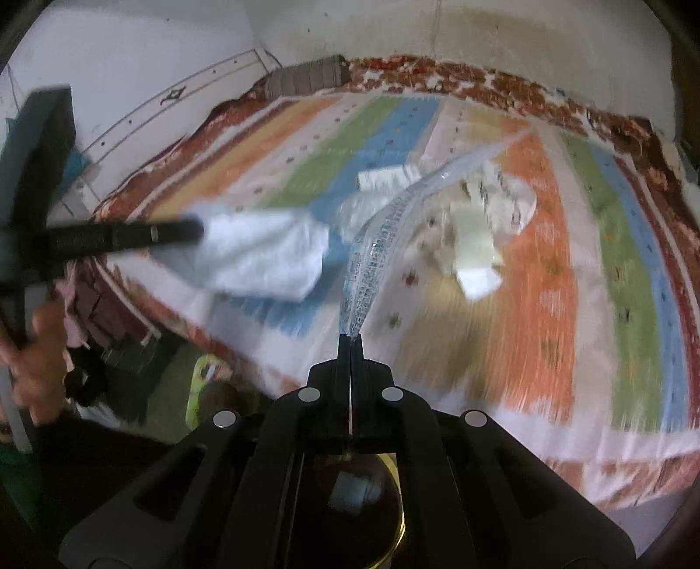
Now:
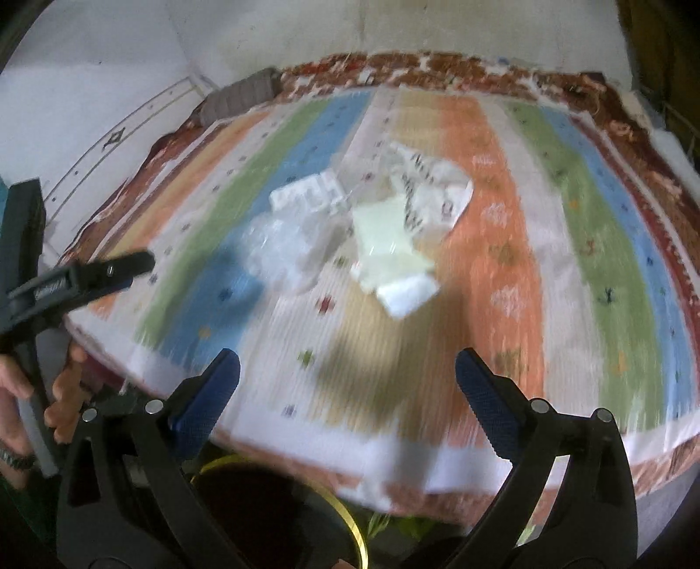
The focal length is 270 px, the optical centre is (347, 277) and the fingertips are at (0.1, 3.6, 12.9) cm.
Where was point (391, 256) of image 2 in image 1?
[476, 249]
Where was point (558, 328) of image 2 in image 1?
[586, 332]
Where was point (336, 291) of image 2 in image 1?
[419, 270]
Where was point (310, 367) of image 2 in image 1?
[397, 328]
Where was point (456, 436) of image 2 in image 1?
[510, 400]
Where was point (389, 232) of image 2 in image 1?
[475, 229]
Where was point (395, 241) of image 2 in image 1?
[480, 237]
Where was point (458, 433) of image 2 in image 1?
[512, 398]
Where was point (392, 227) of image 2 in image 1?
[478, 226]
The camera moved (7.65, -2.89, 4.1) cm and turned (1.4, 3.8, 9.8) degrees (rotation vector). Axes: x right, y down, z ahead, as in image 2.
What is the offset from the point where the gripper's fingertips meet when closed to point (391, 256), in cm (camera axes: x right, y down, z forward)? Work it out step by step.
Same point in image 1: (476, 249)
Lens distortion: too large to triangulate
Depth: about 23.8 cm
Right of the camera = (x - centre x) * depth / focal length = (391 - 347) * 23.8 / 270 = 3.9 cm
Down from the camera = (y - centre y) * depth / focal length = (256 - 277) * 23.8 / 270 = -1.9 cm
From the fingertips = (right, down, depth) - fingertips = (3.9, -1.9, 23.8) - (0.1, 3.6, 12.9) = (3.8, -5.5, 10.9) cm
Between the fingers? no
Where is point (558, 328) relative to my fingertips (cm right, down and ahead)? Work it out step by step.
Same point in image 1: (586, 332)
Lens distortion: too large to triangulate
Depth: about 21.0 cm
Right of the camera: about 21.6 cm
Down from the camera: about 5.2 cm
From the fingertips = (right, down, depth) - fingertips = (21.6, 5.2, 21.0) - (0.1, 3.6, 12.9) = (21.5, 1.6, 8.1) cm
Between the fingers? no
